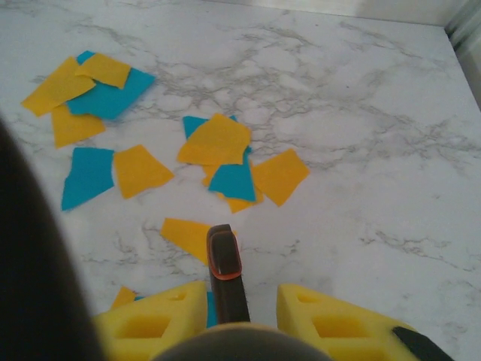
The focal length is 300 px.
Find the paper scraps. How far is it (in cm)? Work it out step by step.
Pixel: (218, 143)
Opposite edges: (187, 139), (249, 139)
Apparent size = 249 - 187 = 62 px
Physical size ≈ 6.7 cm
Depth = focal length * physical size / apparent size = 300 * 6.7 / 62 = 32.4 cm
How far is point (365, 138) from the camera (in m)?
0.346
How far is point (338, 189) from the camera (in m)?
0.313
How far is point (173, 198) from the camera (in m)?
0.287
